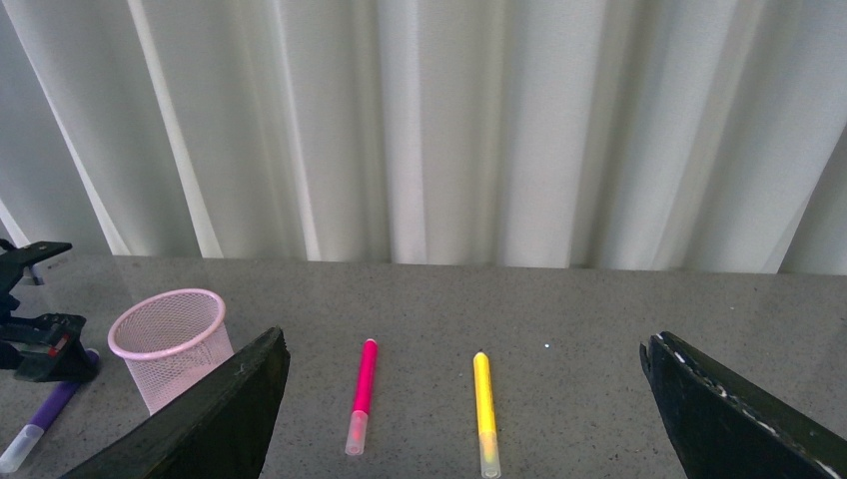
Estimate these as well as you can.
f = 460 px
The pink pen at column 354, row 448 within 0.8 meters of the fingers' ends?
Yep.
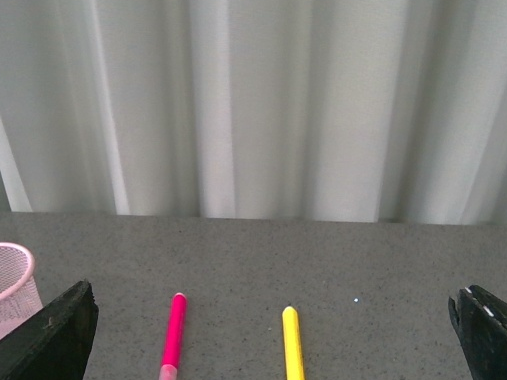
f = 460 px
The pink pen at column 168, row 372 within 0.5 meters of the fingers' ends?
Yep.
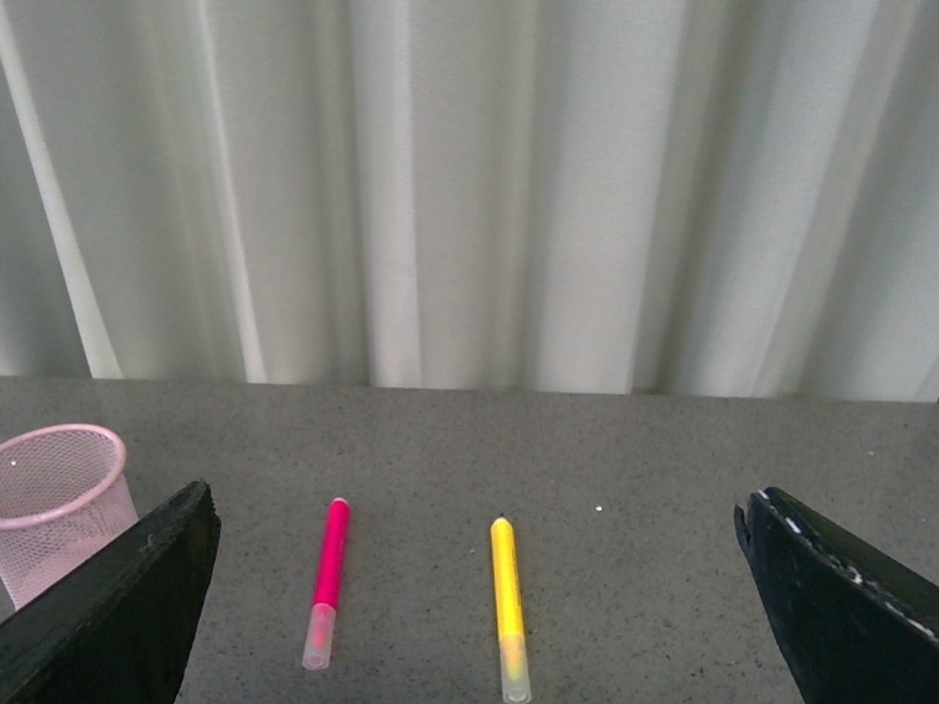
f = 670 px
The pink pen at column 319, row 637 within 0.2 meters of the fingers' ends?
Nope.
